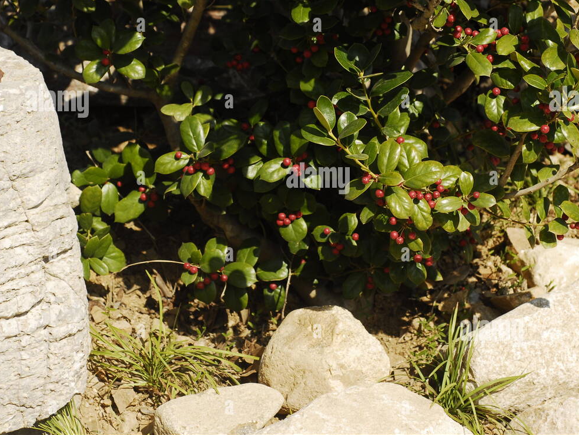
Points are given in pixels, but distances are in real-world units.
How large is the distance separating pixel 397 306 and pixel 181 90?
5.05 feet

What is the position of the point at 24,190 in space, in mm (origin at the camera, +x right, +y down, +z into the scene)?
(-936, -96, 2541)

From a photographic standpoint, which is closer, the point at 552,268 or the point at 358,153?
the point at 358,153

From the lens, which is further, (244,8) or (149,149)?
(149,149)

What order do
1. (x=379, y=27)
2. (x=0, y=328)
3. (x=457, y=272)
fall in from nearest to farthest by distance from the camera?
(x=0, y=328) → (x=379, y=27) → (x=457, y=272)

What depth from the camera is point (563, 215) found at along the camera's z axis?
115 inches

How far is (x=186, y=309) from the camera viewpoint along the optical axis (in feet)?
11.7

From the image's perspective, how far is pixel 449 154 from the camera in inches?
135

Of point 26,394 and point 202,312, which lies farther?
point 202,312

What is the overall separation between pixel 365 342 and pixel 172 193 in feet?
4.16

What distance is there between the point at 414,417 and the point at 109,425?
128 cm

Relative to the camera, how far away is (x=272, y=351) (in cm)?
313

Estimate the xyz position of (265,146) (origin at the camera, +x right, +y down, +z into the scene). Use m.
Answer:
(-0.10, -0.31, 3.04)

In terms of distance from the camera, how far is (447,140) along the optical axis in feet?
10.6

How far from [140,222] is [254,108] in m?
0.99

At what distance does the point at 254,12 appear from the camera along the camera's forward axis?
329 cm

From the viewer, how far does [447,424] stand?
109 inches

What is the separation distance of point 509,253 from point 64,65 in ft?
8.20

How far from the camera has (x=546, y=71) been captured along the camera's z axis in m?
2.79

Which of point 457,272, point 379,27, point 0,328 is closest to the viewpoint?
point 0,328

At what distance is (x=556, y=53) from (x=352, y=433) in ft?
5.34

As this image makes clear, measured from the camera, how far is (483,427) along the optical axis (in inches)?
118

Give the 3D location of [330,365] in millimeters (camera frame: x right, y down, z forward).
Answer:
(174, 632, 3028)
